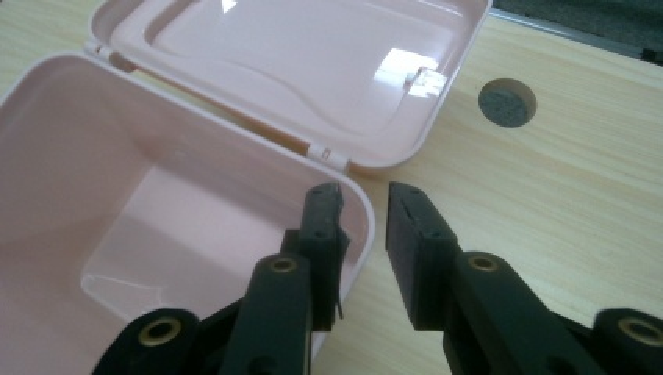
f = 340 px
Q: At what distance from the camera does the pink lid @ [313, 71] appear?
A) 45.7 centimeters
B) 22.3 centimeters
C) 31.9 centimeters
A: B
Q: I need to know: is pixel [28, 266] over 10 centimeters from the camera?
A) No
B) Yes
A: B
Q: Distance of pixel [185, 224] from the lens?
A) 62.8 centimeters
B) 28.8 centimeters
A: B
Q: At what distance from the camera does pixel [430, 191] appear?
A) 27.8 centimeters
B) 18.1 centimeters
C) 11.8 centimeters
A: A
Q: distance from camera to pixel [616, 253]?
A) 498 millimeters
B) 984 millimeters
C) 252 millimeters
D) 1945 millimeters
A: C
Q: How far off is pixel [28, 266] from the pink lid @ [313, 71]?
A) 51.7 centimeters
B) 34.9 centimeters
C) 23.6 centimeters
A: C
